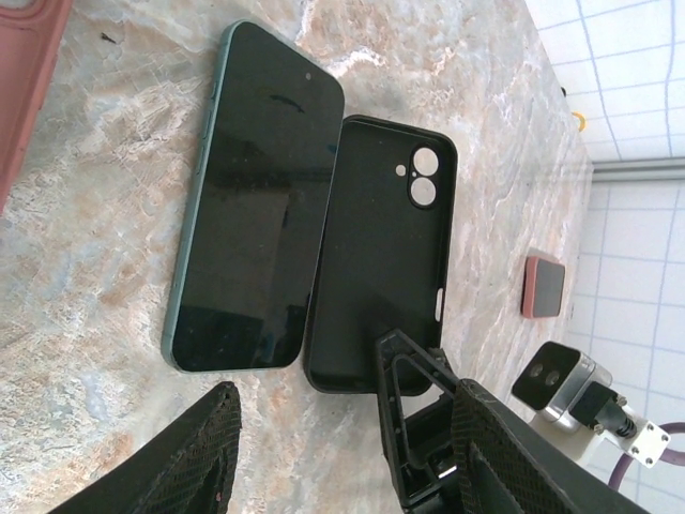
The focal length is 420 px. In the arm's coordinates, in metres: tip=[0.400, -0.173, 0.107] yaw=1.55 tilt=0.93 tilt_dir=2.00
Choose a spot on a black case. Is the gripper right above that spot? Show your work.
Black case: at (381, 273)
Going straight down, the gripper lands at: (143, 326)
Error right in the image ≈ 0.126 m
Error up in the image ≈ 0.006 m
Image right, in the arm's axes = (cos(yaw), sin(yaw)) = (cos(1.55), sin(1.55)) = (0.021, 1.000)
Image up, in the arm's axes = (-sin(yaw), cos(yaw)) = (-1.000, 0.021)
Move = error right × image right + error up × image up = 0.126 × (0.021, 1.000) + 0.006 × (-1.000, 0.021) = (-0.003, 0.126) m
Goal = tip + move = (0.400, -0.173) + (-0.003, 0.126) = (0.397, -0.047) m
Distance to move = √((-0.003)² + 0.126²) = 0.126 m
Lined up (within 0.02 m)? 0.126 ≥ 0.02, so no
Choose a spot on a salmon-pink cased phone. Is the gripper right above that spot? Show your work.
Salmon-pink cased phone: at (32, 29)
Going straight down, the gripper lands at: (143, 326)
Error right in the image ≈ -0.029 m
Error up in the image ≈ 0.097 m
Image right, in the arm's axes = (cos(yaw), sin(yaw)) = (cos(1.55), sin(1.55)) = (0.021, 1.000)
Image up, in the arm's axes = (-sin(yaw), cos(yaw)) = (-1.000, 0.021)
Move = error right × image right + error up × image up = -0.029 × (0.021, 1.000) + 0.097 × (-1.000, 0.021) = (-0.098, -0.027) m
Goal = tip + move = (0.400, -0.173) + (-0.098, -0.027) = (0.302, -0.200) m
Distance to move = √((-0.098)² + (-0.027)²) = 0.102 m
Lined up (within 0.02 m)? 0.102 ≥ 0.02, so no
